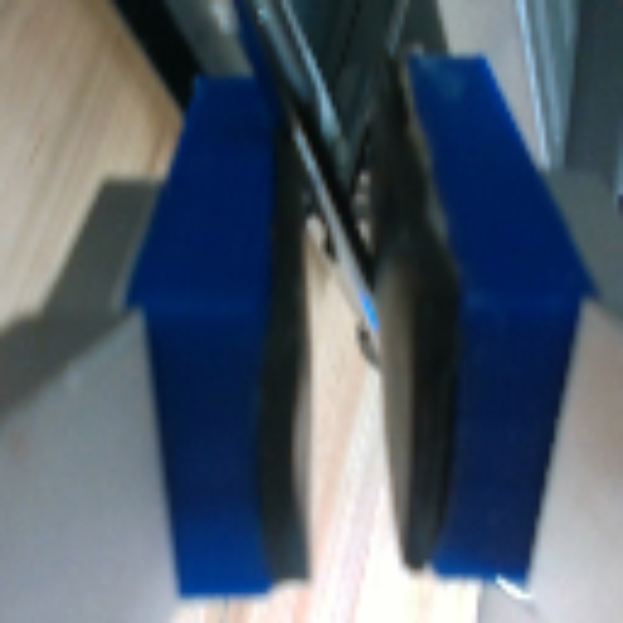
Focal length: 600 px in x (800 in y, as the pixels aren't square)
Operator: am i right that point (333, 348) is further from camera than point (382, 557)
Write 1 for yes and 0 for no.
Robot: 0
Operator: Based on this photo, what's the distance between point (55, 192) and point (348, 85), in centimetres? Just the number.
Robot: 11.1
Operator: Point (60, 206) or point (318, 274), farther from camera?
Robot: point (318, 274)
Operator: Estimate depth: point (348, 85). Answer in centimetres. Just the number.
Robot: 22.0
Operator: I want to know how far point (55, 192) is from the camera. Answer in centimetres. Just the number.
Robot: 15.2
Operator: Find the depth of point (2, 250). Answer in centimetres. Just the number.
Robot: 14.2
